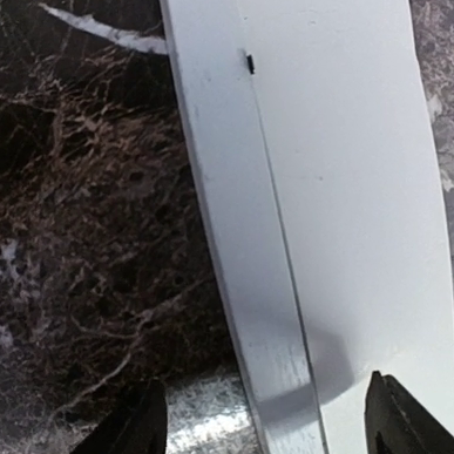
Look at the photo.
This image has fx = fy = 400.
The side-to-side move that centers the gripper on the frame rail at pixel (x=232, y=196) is 0.9 cm to the left.
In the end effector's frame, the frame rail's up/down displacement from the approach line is 4.4 cm up.
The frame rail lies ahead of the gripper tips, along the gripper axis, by 2.7 cm.
